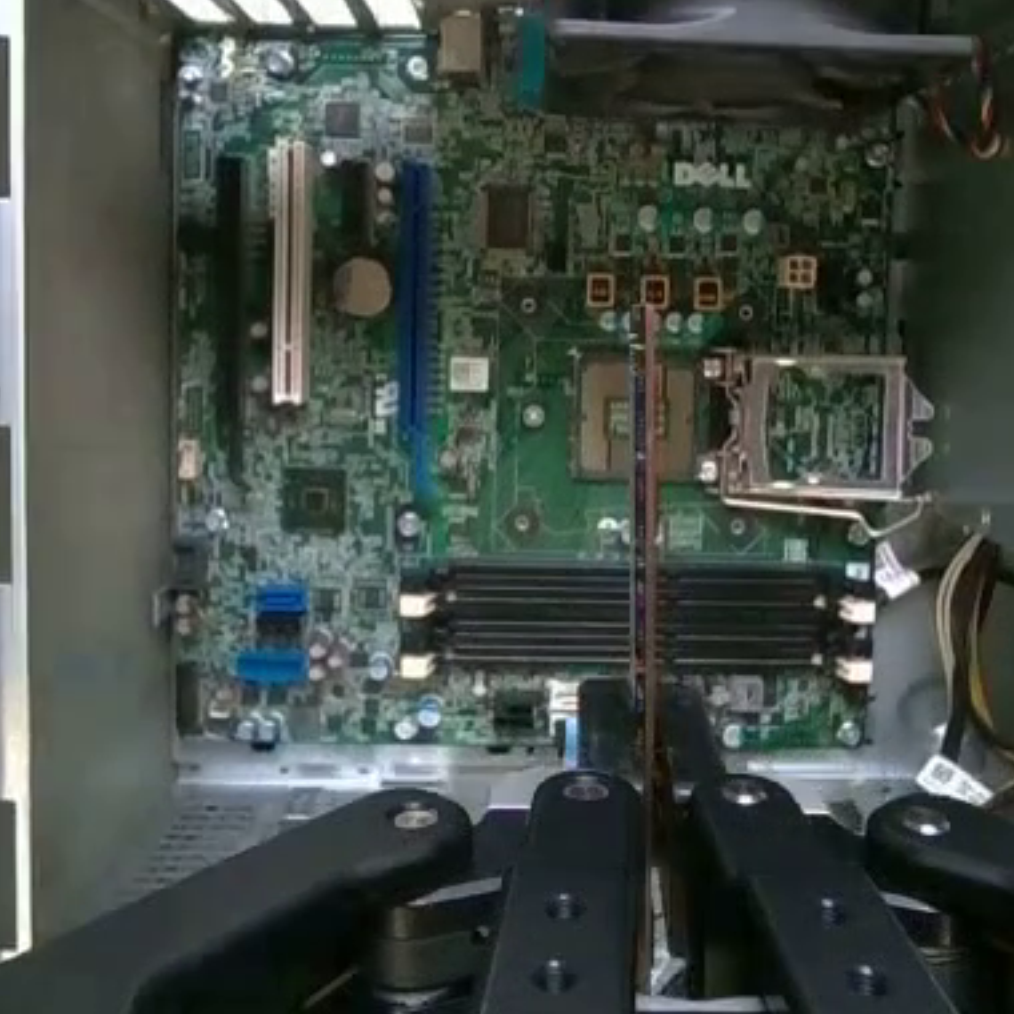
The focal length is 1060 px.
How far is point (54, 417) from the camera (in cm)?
27.9
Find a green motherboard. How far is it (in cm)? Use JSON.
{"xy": [420, 257], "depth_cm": 35.6}
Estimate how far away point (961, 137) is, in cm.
31.3
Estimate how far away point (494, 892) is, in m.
0.104
